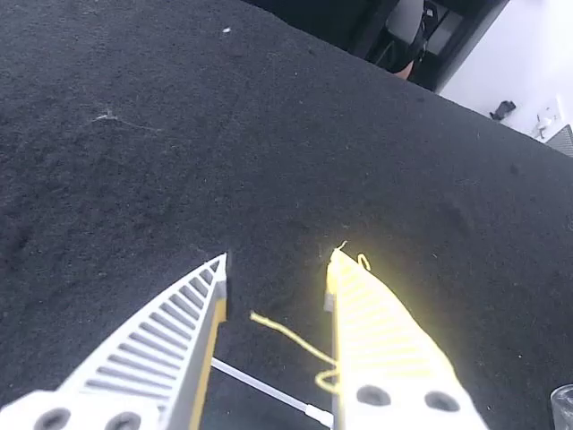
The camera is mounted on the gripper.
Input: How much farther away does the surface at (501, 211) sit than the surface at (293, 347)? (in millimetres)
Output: ~132mm
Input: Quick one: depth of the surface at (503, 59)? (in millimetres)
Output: ~1559mm
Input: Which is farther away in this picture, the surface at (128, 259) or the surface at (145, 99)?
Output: The surface at (145, 99)
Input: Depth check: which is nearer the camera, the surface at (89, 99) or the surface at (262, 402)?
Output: The surface at (262, 402)
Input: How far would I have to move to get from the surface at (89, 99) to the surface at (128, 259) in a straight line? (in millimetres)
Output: ~151mm
